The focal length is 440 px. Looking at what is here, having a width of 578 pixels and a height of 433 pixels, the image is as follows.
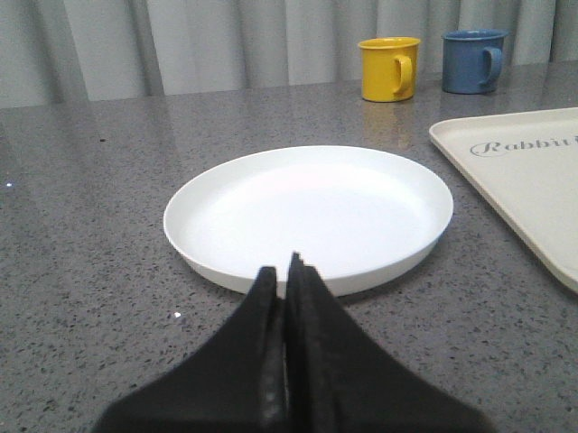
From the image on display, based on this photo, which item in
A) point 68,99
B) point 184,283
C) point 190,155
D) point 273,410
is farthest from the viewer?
point 68,99

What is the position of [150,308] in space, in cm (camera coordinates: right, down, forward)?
(-7.3, 5.8, 23.3)

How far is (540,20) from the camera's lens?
2.163 ft

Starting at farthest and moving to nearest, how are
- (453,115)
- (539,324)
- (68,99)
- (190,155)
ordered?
(68,99) > (453,115) > (190,155) > (539,324)

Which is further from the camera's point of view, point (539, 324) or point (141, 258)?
point (141, 258)

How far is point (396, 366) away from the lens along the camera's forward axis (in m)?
0.07

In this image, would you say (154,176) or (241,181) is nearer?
(241,181)

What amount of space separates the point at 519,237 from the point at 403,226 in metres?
0.07

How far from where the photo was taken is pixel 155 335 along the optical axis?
0.702ft

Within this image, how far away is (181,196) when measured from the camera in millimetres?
313

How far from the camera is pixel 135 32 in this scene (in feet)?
2.22

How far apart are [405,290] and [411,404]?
0.563ft

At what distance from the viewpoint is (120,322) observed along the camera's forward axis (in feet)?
0.74

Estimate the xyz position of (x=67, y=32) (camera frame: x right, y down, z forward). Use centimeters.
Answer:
(-33.6, -24.7, 67.4)

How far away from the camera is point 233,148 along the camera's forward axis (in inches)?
17.90

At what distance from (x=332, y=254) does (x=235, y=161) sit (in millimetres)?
140

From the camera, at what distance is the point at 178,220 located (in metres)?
0.29

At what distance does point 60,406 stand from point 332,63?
607 millimetres

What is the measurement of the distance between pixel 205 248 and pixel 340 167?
0.458 feet

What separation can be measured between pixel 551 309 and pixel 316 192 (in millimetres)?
177

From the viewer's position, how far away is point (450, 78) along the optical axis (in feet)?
1.87

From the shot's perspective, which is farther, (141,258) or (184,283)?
(141,258)

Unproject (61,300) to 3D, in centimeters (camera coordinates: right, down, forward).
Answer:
(-12.5, 5.7, 24.5)
